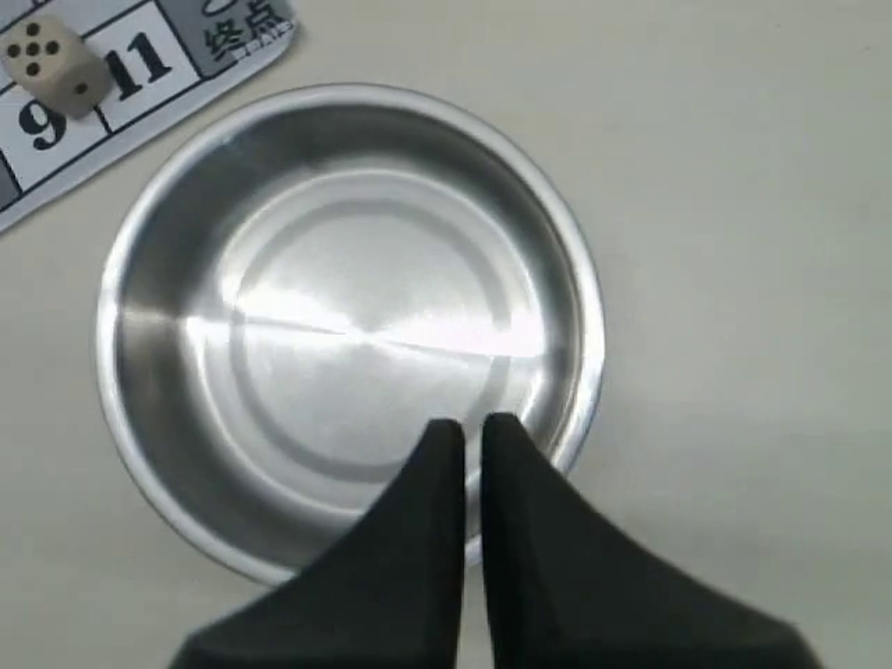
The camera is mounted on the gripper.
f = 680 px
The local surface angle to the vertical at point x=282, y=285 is 86°.
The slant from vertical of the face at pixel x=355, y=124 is 14°.
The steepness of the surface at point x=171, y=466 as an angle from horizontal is 74°.
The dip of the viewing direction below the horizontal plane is 85°.
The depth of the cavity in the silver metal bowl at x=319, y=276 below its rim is 4.4 cm.
